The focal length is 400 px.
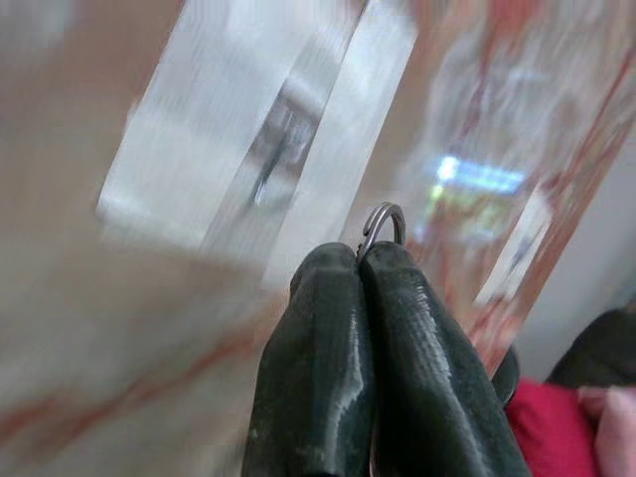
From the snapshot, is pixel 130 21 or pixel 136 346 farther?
pixel 136 346

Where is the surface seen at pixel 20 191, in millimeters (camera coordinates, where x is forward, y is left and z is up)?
(87, 64, 10)

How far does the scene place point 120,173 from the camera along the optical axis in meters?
0.10

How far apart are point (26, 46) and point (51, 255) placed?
4.6 centimetres

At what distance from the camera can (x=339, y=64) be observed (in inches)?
5.14

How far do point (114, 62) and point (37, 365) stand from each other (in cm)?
7.9

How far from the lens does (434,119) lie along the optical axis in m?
0.18

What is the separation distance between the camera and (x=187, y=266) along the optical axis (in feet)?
0.40

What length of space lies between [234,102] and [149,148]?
0.03 meters

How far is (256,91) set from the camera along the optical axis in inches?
4.53

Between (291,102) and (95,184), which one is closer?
(95,184)

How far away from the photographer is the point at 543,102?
0.26 metres

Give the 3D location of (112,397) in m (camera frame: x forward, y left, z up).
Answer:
(0.125, 0.063, -0.050)

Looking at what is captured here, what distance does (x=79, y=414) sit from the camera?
12.0 centimetres

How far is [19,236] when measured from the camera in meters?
0.09

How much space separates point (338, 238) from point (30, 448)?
0.398 ft

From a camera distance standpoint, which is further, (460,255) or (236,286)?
(460,255)

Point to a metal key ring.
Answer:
[379,222]
